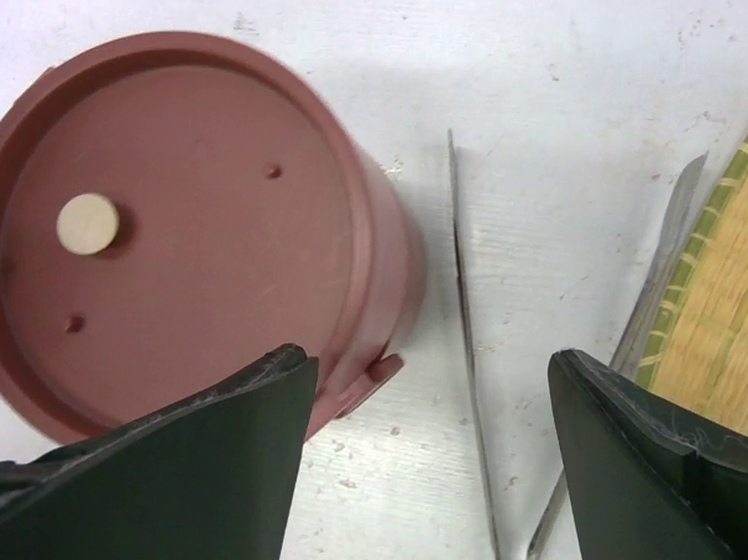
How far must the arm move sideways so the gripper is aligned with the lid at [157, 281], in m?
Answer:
0.09 m left
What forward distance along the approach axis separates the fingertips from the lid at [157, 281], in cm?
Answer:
approx. 4 cm
